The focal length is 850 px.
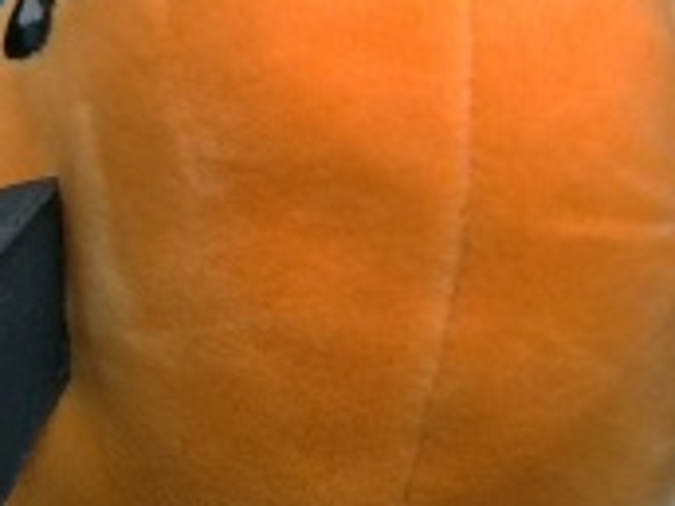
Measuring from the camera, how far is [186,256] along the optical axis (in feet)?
0.25

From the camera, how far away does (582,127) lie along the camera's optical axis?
7.5 centimetres

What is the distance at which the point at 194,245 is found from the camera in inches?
2.97

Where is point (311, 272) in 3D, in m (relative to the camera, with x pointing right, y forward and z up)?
(-0.002, 0.074, -0.002)

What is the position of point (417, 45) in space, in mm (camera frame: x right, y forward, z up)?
(7, 71, 18)

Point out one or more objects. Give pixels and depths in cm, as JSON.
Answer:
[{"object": "toy", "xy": [366, 213], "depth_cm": 7.2}]

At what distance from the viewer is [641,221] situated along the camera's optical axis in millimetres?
80

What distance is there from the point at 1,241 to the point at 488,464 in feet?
0.15

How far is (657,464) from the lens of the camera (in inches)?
3.50

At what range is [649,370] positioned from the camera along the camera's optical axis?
84 mm

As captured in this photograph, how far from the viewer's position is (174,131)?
7.4cm

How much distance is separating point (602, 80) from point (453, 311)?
0.03m

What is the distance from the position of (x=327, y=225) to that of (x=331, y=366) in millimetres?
12

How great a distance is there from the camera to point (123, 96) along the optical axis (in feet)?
0.25
